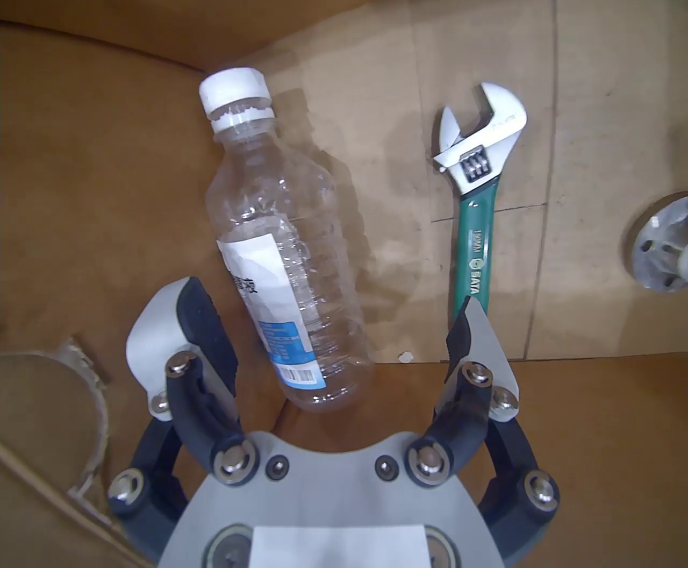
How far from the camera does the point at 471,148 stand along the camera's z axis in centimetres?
13.0

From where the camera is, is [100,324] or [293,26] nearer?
[100,324]

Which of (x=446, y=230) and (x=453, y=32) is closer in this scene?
(x=453, y=32)

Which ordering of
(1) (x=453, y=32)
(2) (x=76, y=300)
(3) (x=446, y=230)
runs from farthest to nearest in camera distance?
(3) (x=446, y=230) > (1) (x=453, y=32) > (2) (x=76, y=300)

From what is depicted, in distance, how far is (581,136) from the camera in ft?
0.389

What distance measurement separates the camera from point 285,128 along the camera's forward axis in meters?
0.151

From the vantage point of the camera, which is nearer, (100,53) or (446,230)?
(100,53)

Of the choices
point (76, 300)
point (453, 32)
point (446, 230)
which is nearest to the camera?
point (76, 300)

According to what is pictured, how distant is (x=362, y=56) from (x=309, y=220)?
89 millimetres

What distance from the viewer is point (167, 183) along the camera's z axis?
11.4 cm

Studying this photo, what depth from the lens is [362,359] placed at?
15.9 centimetres

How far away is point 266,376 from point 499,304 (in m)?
0.166

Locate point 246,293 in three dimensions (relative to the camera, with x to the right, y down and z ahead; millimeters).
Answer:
(-45, 3, 131)

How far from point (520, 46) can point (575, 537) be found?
0.717 ft

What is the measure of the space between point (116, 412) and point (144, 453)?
0.111 feet

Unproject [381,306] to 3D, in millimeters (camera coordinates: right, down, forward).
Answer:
(34, 15, 189)

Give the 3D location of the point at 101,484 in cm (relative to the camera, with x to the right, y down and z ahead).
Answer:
(-8.2, 6.9, 8.2)

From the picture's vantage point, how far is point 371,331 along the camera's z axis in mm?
199

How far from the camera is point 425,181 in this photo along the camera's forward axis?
14.6cm

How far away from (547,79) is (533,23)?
0.084 feet

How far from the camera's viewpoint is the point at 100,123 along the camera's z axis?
0.088 meters

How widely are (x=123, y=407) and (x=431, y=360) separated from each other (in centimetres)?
18.8

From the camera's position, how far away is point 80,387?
8.0cm
